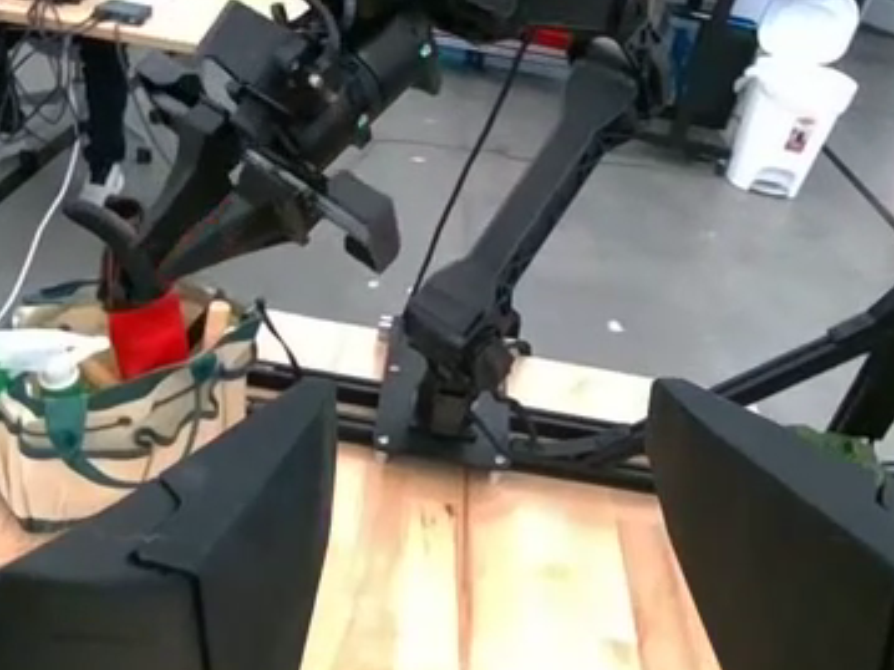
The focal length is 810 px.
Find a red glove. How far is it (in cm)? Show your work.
Pixel: (150, 337)
Edges: (112, 347), (184, 321)
Apparent span = √((184 - 112)² + (347 - 321)²) = 77 px
True span ≈ 5.5 cm
Distance from the camera = focal length × true span / apparent span = 810 × 5.5 / 77 = 57.9 cm
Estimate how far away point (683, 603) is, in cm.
66.1
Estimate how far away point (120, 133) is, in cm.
262.5
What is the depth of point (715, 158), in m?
4.09
